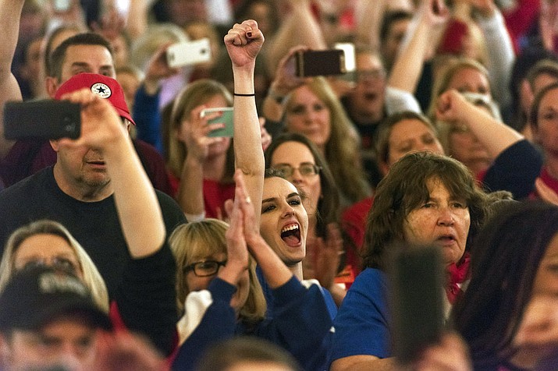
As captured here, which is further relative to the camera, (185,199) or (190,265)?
(185,199)

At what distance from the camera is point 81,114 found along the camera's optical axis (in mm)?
5340

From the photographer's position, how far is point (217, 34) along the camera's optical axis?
13.0 metres

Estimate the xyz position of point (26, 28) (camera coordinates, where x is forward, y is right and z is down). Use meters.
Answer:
(12.68, -1.45, -0.90)

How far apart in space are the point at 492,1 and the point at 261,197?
6.80 metres

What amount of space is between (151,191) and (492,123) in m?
3.54

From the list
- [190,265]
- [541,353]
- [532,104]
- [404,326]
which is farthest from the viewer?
[532,104]

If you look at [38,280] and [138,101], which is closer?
[38,280]

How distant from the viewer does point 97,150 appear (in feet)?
22.2

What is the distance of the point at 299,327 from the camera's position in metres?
5.86

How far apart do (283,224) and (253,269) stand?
1.69 feet

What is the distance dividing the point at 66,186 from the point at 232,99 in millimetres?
3075

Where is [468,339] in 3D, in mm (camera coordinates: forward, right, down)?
(5477, 469, 381)

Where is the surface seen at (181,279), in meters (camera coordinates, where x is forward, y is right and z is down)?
(6.47, -0.28, 0.27)

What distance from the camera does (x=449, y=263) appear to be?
261 inches

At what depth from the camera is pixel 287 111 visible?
34.5ft

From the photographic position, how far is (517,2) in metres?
14.7

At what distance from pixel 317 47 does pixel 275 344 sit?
6220 millimetres

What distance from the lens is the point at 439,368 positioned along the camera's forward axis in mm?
4387

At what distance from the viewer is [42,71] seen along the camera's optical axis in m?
10.1

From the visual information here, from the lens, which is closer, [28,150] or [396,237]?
[396,237]

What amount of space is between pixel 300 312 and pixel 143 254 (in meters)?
0.63

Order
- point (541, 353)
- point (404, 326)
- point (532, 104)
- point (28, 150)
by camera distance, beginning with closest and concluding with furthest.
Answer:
point (404, 326) → point (541, 353) → point (28, 150) → point (532, 104)
